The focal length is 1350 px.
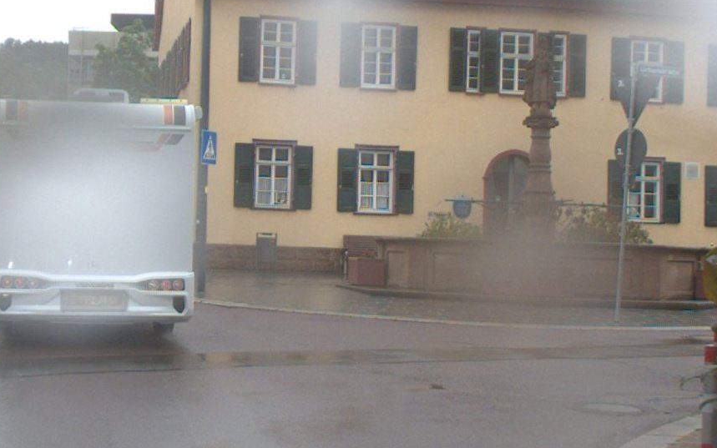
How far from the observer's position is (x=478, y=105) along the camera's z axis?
1399 inches

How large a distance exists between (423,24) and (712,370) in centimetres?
2891

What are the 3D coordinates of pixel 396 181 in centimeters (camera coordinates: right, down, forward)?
(96, -105, 3506)

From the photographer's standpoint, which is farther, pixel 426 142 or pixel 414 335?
pixel 426 142

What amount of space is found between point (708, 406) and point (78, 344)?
8.95 meters

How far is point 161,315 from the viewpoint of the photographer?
47.2 ft

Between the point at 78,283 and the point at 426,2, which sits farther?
the point at 426,2

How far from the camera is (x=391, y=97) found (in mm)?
35024

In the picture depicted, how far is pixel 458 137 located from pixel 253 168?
546 centimetres

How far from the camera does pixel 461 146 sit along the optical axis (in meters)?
35.4

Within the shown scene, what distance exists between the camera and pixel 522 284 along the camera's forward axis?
23281mm

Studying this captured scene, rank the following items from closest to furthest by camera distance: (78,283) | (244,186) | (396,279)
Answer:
(78,283) < (396,279) < (244,186)

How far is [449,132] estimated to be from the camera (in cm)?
3532

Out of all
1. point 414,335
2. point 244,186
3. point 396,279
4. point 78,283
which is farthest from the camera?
point 244,186

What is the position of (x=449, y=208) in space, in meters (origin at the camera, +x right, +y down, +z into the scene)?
(2.33, -0.37, 35.26)

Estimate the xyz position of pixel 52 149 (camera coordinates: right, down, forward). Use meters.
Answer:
(-3.26, -0.76, 14.14)

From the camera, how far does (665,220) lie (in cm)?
3654

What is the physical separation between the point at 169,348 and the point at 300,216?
19859 millimetres

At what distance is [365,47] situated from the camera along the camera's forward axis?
115ft

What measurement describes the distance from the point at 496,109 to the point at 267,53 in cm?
753

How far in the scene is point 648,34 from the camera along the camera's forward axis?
36.6 m

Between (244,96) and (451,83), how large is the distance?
546 cm
